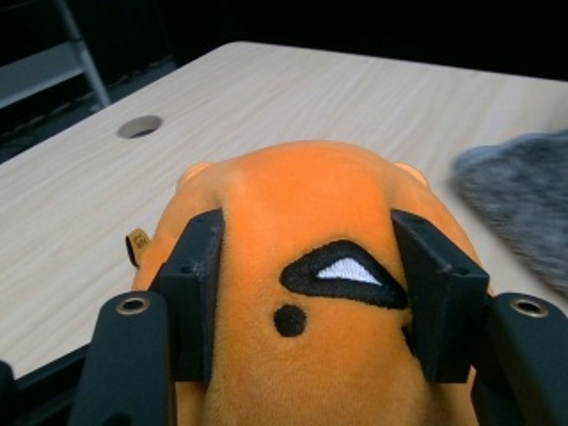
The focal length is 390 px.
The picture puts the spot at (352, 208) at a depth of 9.1cm.
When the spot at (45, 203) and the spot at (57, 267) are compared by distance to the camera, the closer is the spot at (57, 267).
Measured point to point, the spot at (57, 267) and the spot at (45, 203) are 9.0cm apart.
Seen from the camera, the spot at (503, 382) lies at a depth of 6.6cm.
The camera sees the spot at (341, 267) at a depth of 8.4cm.
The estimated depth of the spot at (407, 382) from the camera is 7.7cm.
